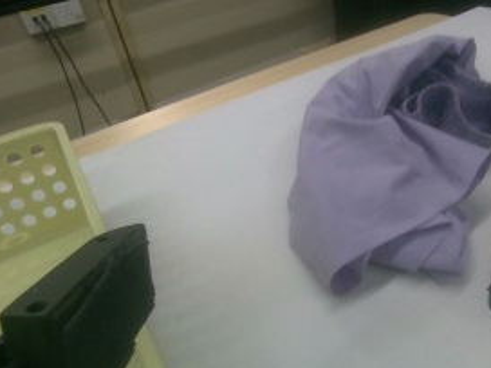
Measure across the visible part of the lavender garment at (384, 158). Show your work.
Physical size ≈ 12.5 cm
Opposite edges: (303, 127), (470, 192)
Size in pixels = √((470 - 303)² + (192 - 127)²) = 179 px
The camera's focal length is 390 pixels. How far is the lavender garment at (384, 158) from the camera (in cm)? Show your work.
Distance from the camera = focal length · physical size / size in pixels = 390 · 12.5 / 179 = 27.2 cm
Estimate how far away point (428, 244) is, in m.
0.230
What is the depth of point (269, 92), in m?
0.460
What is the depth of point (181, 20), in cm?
139.1
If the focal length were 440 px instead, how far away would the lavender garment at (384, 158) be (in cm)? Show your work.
Distance from the camera = focal length · physical size / size in pixels = 440 · 12.5 / 179 = 30.7 cm
